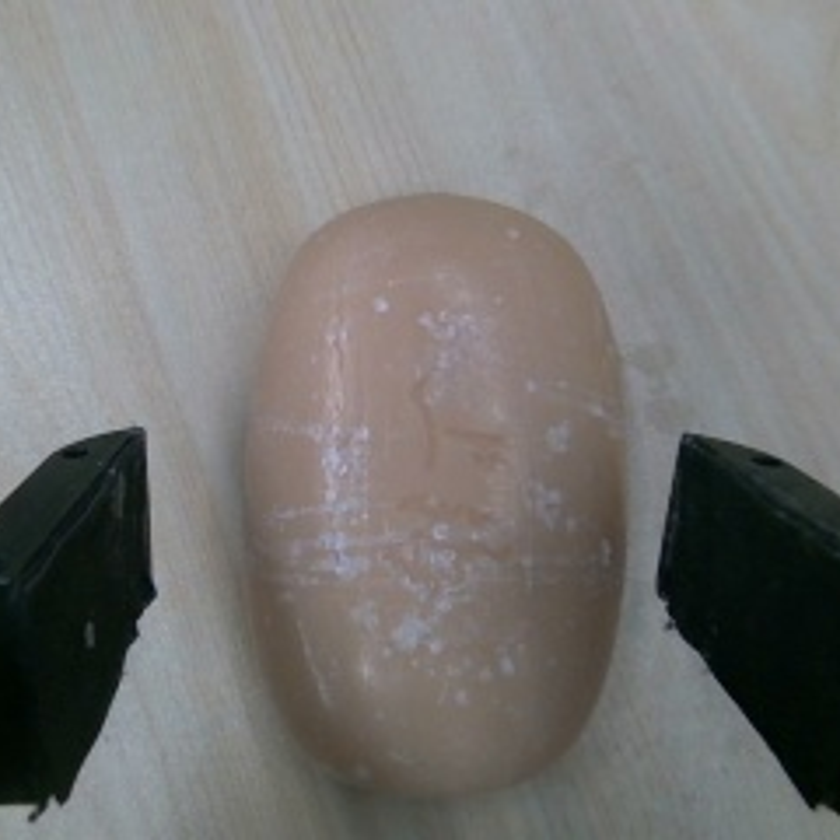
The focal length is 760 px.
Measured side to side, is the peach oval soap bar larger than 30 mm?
yes
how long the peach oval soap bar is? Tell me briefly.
Looks like 90 mm.
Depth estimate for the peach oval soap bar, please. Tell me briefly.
107 mm, roughly.
